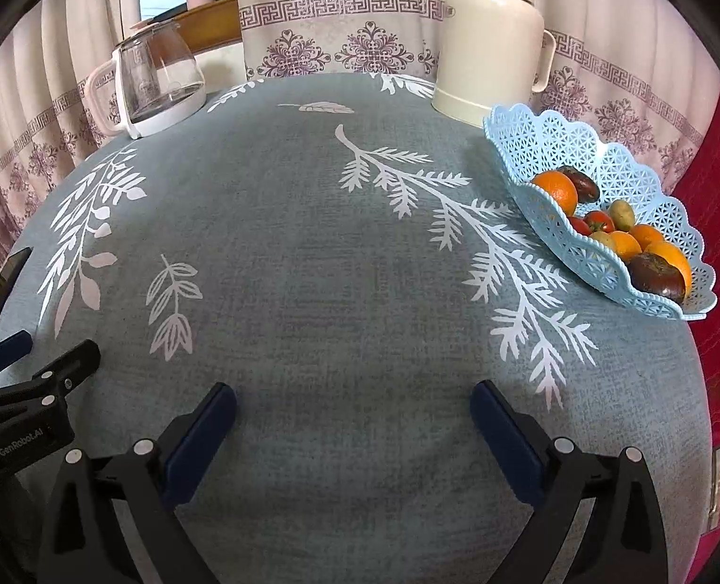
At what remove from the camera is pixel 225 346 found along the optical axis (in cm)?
12.0

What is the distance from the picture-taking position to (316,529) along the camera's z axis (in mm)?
75

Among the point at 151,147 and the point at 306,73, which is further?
the point at 306,73

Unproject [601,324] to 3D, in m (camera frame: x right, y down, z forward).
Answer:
(0.140, 0.017, 0.125)

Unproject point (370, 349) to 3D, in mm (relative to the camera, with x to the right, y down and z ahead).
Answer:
(5, 24, 120)

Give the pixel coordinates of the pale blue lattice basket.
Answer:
(592, 147)

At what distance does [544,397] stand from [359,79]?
478mm

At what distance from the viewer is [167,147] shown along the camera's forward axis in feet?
0.863

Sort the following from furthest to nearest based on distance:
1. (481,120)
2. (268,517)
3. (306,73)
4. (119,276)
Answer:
(306,73)
(481,120)
(119,276)
(268,517)

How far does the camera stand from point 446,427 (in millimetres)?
99

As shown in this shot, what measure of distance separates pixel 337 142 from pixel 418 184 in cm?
8.8

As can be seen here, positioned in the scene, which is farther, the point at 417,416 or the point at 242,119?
the point at 242,119

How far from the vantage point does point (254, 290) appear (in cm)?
13.8

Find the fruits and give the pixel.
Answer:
(611, 227)

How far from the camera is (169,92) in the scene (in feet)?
1.145

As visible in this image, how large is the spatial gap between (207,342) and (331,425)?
69 millimetres

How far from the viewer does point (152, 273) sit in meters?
0.147

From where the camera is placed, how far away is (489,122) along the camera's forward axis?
0.151m

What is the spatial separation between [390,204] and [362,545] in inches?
7.00
